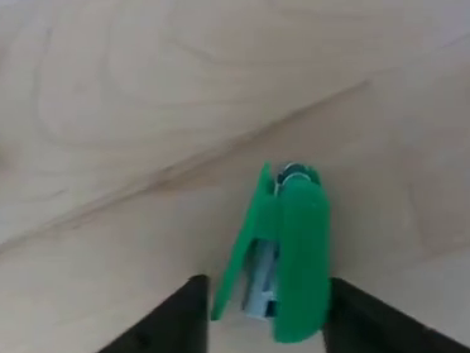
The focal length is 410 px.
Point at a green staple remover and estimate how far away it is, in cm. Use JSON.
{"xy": [281, 249], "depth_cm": 8.5}
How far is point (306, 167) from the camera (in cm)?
9.0
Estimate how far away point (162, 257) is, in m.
0.100
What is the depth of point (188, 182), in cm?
9.3
